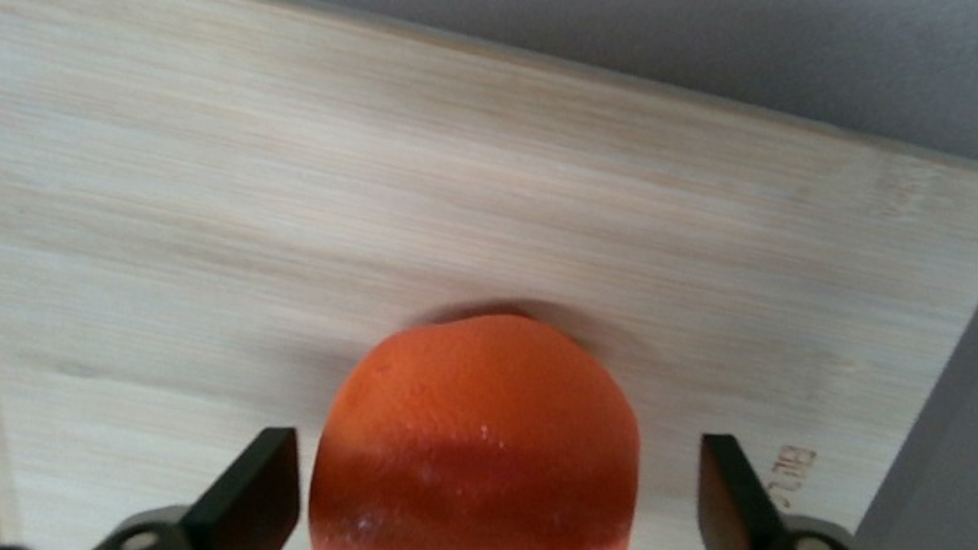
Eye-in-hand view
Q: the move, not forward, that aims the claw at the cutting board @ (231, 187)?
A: Just 6.4 centimeters to the left and 6.8 centimeters up.
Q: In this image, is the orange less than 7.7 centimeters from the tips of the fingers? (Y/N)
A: Y
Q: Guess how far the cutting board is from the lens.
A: 16.3 centimeters.
